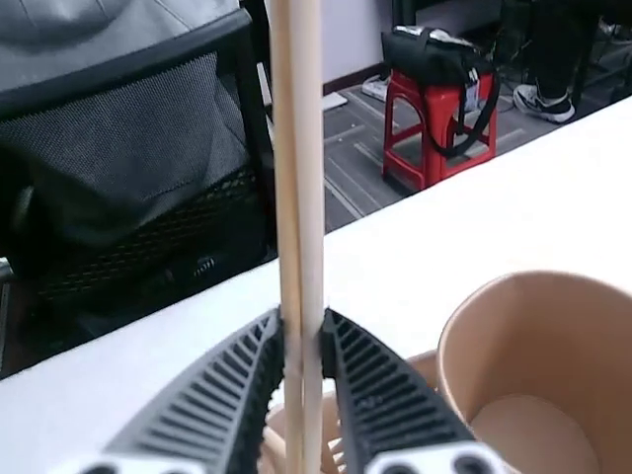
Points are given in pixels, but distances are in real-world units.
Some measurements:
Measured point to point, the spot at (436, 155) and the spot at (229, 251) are 3 feet apart.
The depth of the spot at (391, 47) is 5 feet.
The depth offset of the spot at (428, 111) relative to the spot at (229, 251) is 2 feet.
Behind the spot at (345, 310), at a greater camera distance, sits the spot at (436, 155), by 3 feet.
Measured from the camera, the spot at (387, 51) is 5 feet away.
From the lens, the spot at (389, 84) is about 5 feet away.
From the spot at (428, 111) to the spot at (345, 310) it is 4 feet.
